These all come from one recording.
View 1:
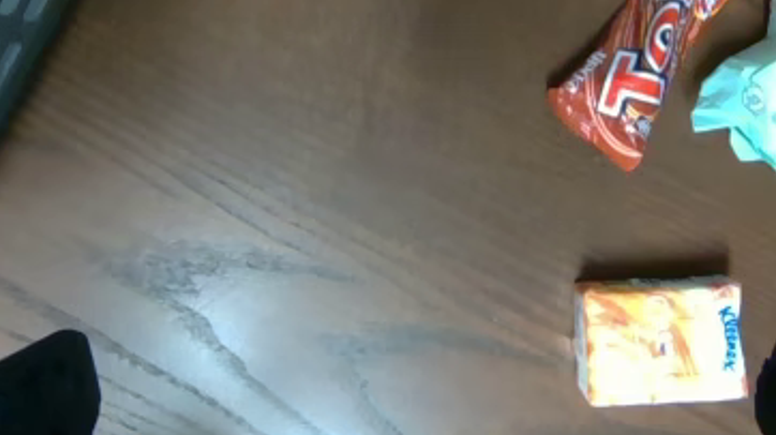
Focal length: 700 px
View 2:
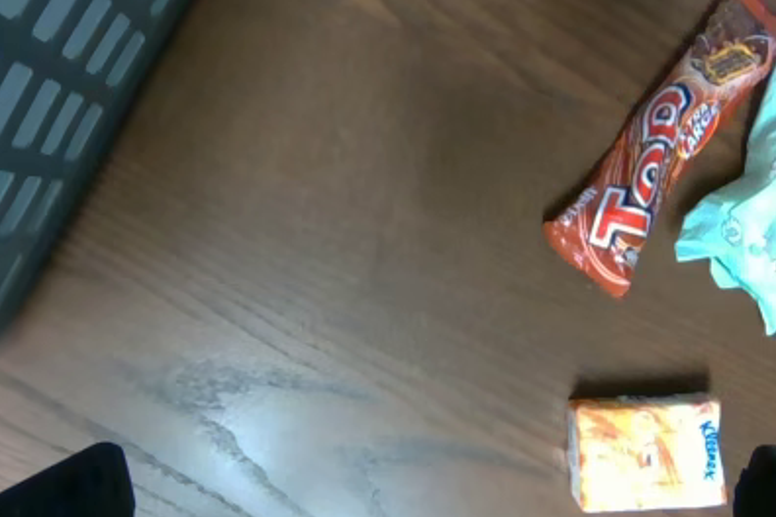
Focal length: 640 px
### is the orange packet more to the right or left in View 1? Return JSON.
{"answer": "right"}

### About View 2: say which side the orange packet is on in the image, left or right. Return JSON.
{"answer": "right"}

